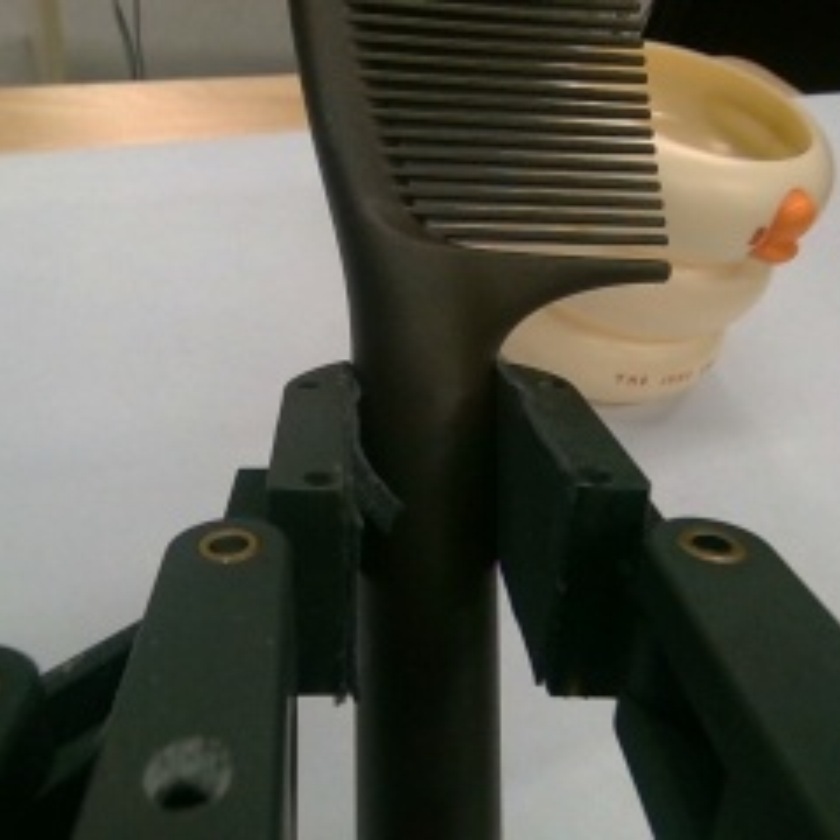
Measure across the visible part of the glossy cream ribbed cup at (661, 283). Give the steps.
Actual span ~ 12.1 cm
Endpoints: (607, 399), (758, 76)
Apparent span = sqrt((758 - 607)**2 + (399 - 76)**2) = 357 px
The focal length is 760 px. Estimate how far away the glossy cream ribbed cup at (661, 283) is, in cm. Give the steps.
Depth = focal length * actual span / apparent span = 760 * 12.1 / 357 = 25.8 cm
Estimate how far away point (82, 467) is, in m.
0.23
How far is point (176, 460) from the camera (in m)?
0.24
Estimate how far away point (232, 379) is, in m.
0.26
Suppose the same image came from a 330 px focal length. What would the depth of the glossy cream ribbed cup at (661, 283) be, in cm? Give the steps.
Depth = focal length * actual span / apparent span = 330 * 12.1 / 357 = 11.2 cm
